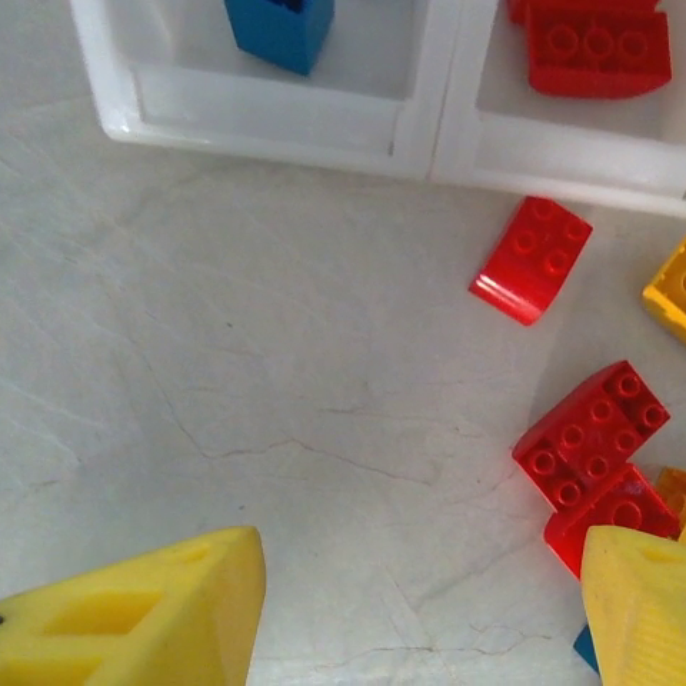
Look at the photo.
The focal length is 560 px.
Prompt: how far forward must the claw go to be level with the blue brick at (280, 26)
Round it.
Response: approx. 0.17 m

Prompt: Q: in the end effector's frame, how should the end effector translate to align with the blue brick at (280, 26)? Round it.
Response: 0.05 m to the left, then 0.09 m up

